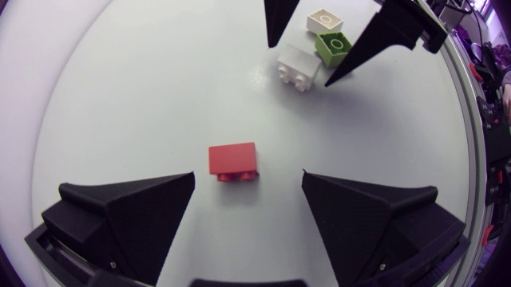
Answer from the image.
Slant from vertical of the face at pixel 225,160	88°
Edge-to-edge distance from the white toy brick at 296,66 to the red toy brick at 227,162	6 centimetres
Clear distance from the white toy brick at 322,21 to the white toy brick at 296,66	6 centimetres
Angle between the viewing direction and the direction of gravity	15°
